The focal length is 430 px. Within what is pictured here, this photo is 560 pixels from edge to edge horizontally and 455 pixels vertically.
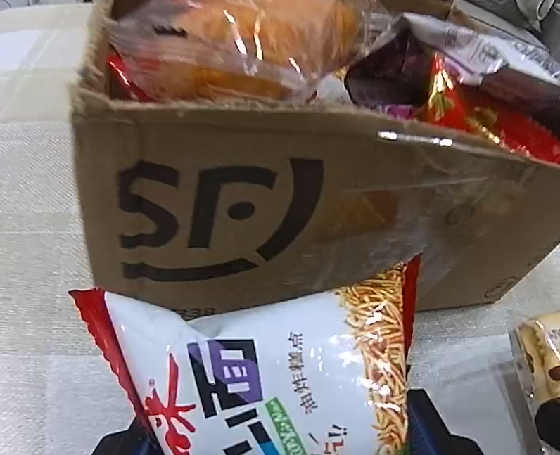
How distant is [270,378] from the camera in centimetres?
10.0

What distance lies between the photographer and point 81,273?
219 millimetres

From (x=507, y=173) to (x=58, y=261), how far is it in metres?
0.226

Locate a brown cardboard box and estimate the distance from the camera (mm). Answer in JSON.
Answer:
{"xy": [302, 207], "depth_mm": 149}

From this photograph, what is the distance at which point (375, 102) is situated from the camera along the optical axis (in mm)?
241

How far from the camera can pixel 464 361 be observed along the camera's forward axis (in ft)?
0.741

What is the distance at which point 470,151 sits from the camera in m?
0.139

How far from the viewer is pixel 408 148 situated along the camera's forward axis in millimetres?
134

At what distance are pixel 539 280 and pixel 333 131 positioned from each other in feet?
0.840

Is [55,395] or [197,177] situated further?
[55,395]

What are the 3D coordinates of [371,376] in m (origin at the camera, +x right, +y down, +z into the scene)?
(0.024, 0.038, 0.105)

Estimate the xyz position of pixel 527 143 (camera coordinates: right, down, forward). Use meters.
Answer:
(0.116, -0.044, 0.180)

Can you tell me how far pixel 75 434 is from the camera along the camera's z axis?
0.523 ft

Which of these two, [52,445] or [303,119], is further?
[52,445]

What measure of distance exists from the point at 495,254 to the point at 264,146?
0.144 meters

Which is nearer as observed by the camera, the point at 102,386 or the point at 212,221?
the point at 212,221

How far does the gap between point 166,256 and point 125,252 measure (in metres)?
0.015

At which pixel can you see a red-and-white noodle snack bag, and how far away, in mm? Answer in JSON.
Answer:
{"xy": [274, 404], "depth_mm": 98}

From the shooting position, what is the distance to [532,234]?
194 mm
